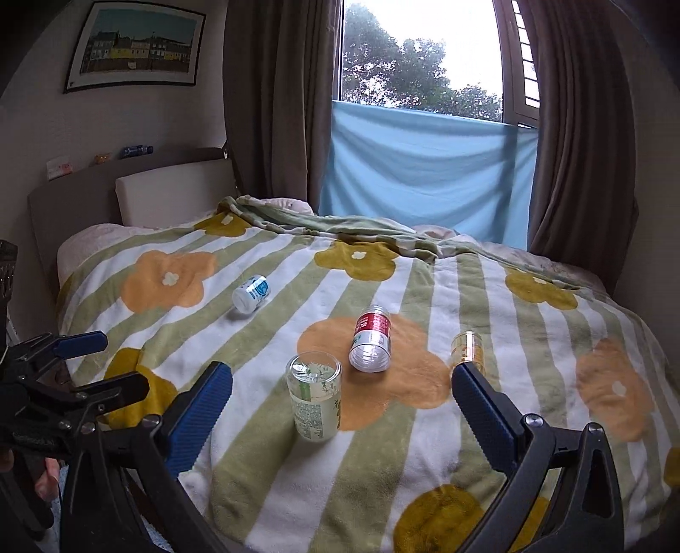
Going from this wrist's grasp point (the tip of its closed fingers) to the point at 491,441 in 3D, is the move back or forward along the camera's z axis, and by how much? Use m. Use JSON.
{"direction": "back", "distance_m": 0.060}

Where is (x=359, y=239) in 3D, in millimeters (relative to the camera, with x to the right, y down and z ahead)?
(63, -173, 862)

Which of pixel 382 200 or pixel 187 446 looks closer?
pixel 187 446

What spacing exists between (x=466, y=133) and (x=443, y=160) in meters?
0.189

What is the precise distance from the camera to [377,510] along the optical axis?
213 millimetres

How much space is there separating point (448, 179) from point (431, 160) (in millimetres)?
122

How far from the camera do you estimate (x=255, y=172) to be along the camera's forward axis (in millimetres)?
1224

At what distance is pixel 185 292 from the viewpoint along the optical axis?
0.552 metres

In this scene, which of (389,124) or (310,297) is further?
(389,124)

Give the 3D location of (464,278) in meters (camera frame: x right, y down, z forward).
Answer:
(0.335, -0.033, 0.653)

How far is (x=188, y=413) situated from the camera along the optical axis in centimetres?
7.2

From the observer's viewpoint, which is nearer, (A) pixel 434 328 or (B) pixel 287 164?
(A) pixel 434 328

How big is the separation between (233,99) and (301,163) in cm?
58.6

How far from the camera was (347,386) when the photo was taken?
1.251 feet

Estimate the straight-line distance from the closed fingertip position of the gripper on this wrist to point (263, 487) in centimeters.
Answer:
23.4

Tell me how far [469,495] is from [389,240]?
72.9 cm

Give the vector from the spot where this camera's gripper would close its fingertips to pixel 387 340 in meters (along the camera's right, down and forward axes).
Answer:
(0.074, 0.043, 0.285)

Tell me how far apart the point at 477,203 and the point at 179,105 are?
157.2 centimetres

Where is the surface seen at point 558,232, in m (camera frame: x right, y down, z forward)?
(0.963, -0.262, 0.839)

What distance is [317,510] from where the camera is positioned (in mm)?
212

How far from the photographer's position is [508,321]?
502 millimetres

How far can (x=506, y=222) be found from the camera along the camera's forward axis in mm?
1092

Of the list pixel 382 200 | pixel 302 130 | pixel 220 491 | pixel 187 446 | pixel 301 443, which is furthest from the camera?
pixel 382 200

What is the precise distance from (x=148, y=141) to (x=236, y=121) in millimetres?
486

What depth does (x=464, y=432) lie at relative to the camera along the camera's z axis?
28.8cm

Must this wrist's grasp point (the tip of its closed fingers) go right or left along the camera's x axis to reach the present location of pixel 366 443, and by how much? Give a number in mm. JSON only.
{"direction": "right", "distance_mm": 31}

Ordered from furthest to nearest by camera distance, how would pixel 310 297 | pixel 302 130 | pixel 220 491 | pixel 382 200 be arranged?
1. pixel 382 200
2. pixel 302 130
3. pixel 310 297
4. pixel 220 491
